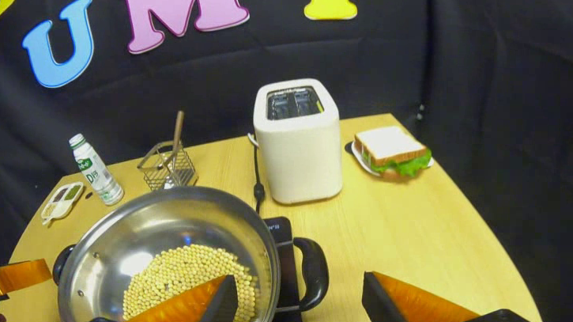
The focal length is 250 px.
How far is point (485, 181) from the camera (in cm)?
72.4
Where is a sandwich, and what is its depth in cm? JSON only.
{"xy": [390, 151], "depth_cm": 42.6}
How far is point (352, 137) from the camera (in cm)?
57.7
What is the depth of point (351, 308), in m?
0.265
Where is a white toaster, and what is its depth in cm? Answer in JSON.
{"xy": [298, 141], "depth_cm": 34.5}
